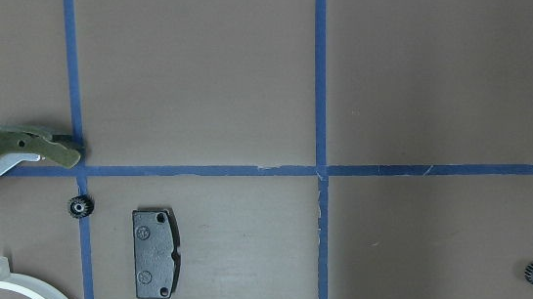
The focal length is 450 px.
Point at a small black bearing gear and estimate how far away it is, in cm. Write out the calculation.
Location: (81, 205)
Edge pixels: (68, 209), (93, 203)
Size in the image = sqrt((93 - 68)**2 + (209 - 203)**2) = 26 px
Physical size ~ 2.4 cm
Distance from the camera = focal length * physical size / size in the image = 450 * 2.4 / 26 = 41.5 cm
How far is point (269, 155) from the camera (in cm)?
44.2
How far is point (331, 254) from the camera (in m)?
0.45
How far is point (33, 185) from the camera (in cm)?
45.2
